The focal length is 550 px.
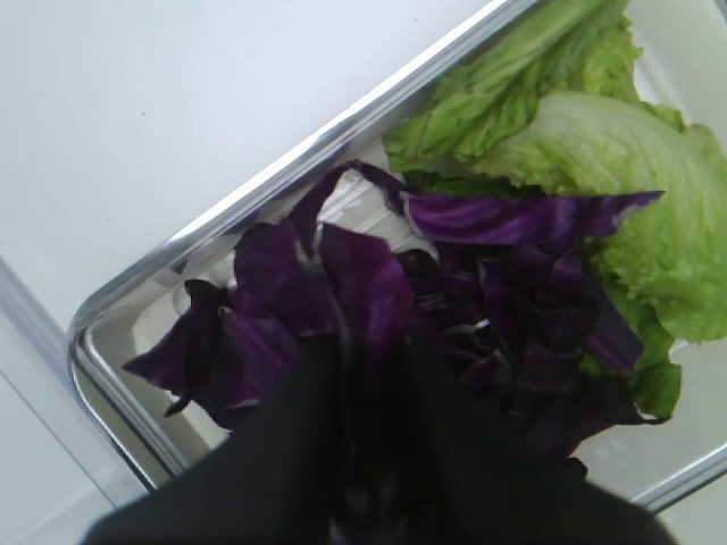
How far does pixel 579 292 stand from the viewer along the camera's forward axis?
168 millimetres

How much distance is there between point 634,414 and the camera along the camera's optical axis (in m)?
0.17

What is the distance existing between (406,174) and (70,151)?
0.381 feet

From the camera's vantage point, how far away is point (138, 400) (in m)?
0.16

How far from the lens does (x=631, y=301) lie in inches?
7.02

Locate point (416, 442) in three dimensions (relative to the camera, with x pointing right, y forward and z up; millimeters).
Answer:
(8, 88, -31)

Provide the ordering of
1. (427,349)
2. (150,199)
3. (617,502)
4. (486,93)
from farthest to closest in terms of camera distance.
1. (150,199)
2. (486,93)
3. (427,349)
4. (617,502)

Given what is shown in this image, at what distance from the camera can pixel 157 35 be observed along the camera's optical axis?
0.19 meters

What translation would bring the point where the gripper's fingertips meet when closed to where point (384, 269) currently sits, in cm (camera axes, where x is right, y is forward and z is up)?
(0.3, -0.7, 2.3)

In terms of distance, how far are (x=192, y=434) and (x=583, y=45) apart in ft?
0.60

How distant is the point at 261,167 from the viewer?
0.19 m

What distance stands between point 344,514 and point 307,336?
0.07 m

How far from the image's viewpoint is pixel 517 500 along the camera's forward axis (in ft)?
0.20

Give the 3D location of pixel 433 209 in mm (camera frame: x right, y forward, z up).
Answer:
(21, 174, 12)

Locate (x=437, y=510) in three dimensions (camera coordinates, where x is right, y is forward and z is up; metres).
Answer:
(0.008, 0.065, -0.031)

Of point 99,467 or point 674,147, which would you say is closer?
point 674,147

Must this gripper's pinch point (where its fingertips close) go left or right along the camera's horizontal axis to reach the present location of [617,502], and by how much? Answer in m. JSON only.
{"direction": "right", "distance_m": 0.026}

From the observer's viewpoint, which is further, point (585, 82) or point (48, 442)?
point (48, 442)

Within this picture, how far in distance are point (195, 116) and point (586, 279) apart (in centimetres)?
13.8

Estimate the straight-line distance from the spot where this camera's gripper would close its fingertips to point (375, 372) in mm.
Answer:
11

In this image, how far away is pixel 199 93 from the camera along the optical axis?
7.45 inches

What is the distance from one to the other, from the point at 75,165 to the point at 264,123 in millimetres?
68

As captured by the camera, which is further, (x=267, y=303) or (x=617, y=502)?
(x=267, y=303)

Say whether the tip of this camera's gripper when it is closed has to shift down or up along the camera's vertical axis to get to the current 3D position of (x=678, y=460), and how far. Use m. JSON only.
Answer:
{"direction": "down", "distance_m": 0.049}

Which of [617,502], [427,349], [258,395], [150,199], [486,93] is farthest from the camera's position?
[150,199]

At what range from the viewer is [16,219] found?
198mm
